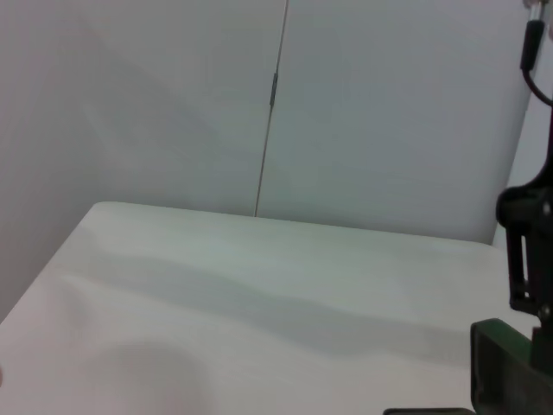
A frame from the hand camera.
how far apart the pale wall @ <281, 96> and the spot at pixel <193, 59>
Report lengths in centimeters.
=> My estimate is 12.2cm.
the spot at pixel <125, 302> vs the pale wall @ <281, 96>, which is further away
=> Probably the pale wall @ <281, 96>.
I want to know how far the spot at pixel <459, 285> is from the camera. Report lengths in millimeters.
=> Roughly 603mm.
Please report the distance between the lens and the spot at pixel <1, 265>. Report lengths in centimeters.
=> Roughly 71.6cm.
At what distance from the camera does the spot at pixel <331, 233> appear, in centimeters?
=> That's 71.6cm.
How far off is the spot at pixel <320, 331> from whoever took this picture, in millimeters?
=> That's 437mm.
